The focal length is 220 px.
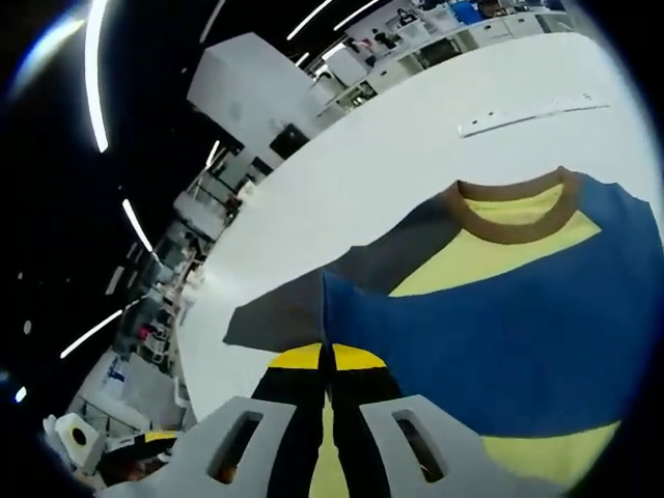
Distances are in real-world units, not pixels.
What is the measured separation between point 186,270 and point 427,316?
5.538 meters

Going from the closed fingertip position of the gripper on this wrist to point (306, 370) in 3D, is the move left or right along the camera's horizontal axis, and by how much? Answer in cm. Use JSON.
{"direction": "left", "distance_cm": 2.0}

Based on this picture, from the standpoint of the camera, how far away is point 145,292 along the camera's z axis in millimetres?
4848

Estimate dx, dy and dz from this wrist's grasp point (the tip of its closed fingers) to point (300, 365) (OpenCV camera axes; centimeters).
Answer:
(-2.3, -0.7, -4.5)

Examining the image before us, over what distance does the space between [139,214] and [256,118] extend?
164.94 inches

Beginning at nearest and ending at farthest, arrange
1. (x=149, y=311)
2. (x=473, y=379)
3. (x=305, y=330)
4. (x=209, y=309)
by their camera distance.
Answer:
(x=473, y=379), (x=305, y=330), (x=209, y=309), (x=149, y=311)

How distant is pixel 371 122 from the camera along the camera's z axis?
21.24 inches

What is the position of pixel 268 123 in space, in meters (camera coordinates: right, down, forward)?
(-0.773, -1.640, 2.462)

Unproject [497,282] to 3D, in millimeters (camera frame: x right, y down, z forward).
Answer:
(122, 24, 122)

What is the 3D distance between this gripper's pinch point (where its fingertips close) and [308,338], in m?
0.109

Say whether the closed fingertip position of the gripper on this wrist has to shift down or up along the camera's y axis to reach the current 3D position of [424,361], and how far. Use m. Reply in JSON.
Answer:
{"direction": "down", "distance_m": 0.024}

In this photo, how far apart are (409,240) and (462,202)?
65 millimetres

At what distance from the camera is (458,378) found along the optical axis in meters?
0.107

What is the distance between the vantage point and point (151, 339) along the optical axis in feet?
13.236

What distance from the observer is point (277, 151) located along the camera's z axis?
2.472 m

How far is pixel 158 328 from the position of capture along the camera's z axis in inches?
186.42

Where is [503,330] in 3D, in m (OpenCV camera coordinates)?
(0.114, 0.052, 0.101)

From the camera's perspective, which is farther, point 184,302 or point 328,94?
point 328,94

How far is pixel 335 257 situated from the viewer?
29.6 centimetres

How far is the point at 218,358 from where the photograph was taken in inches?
15.24

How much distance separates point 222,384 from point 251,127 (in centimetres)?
309.1

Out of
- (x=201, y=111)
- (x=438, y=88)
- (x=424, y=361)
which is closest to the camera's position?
(x=424, y=361)

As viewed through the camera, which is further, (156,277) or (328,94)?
(156,277)

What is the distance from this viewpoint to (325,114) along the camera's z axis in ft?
8.417

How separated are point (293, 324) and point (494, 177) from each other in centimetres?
28.8

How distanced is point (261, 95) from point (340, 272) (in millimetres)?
2799

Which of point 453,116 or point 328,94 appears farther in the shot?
point 328,94
